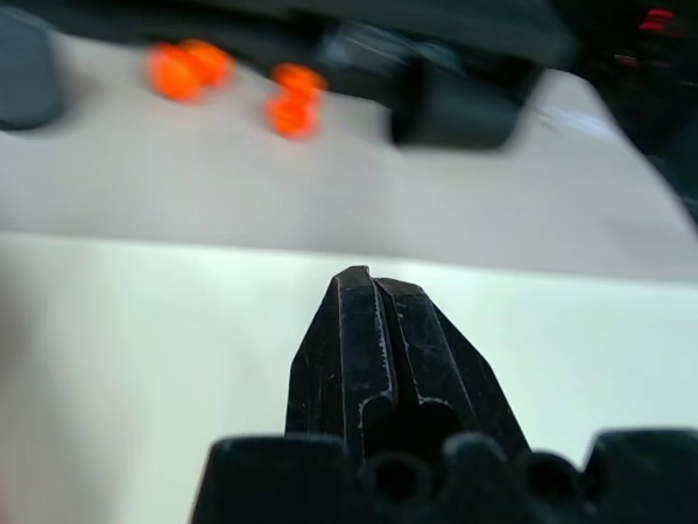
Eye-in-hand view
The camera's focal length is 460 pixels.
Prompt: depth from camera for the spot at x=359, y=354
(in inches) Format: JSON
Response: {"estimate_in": 2.6}

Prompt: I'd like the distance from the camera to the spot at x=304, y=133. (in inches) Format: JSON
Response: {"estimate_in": 12.3}

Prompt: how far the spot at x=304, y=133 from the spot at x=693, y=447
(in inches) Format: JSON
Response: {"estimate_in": 11.5}

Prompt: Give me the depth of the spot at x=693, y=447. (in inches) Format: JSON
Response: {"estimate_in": 1.9}

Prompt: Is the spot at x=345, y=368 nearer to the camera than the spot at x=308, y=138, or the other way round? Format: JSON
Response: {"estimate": "spot at x=345, y=368"}

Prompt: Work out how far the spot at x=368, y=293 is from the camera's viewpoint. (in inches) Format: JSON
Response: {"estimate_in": 3.2}

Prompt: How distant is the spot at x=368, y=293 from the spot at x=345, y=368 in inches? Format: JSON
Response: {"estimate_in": 0.7}

